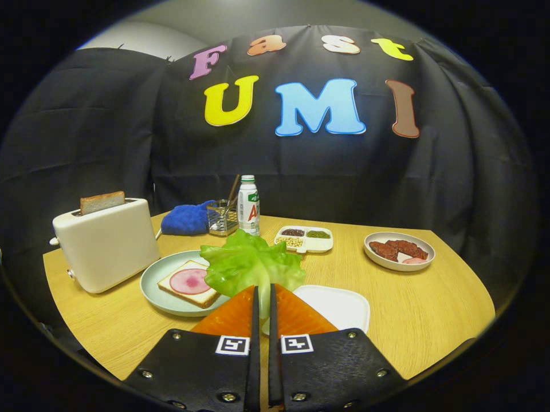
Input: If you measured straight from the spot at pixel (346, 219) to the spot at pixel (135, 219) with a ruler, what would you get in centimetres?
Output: ~69.7 cm
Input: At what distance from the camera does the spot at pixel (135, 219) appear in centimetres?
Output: ~30.3 cm
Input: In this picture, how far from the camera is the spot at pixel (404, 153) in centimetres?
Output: ~57.2 cm
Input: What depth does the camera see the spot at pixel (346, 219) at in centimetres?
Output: ~70.8 cm
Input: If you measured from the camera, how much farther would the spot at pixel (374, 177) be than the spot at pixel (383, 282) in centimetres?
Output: ~33.7 cm
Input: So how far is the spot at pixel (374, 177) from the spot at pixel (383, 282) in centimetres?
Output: ~47.7 cm
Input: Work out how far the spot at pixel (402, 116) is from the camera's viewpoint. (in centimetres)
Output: ~52.9 cm
